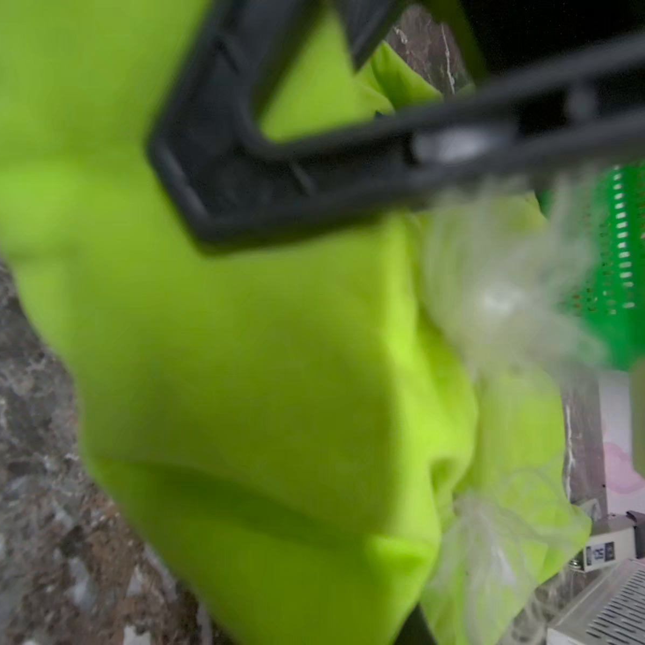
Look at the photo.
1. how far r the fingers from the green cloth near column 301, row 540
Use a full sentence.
Measured from the fingertips, the green cloth near column 301, row 540 is 30 mm away.
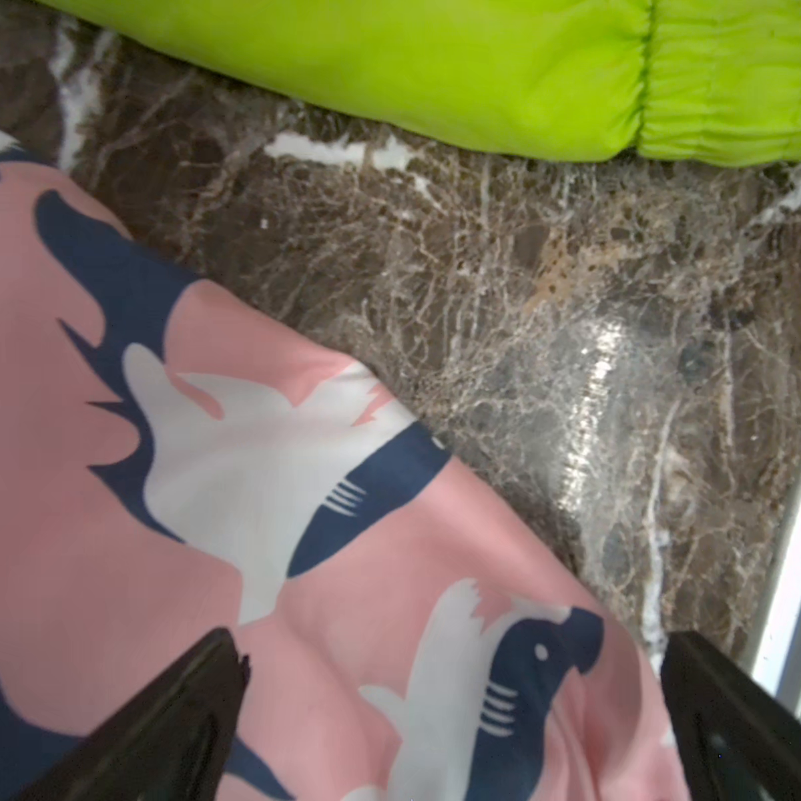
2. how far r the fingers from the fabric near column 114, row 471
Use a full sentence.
Measured from the fingertips, the fabric near column 114, row 471 is 97 mm away.
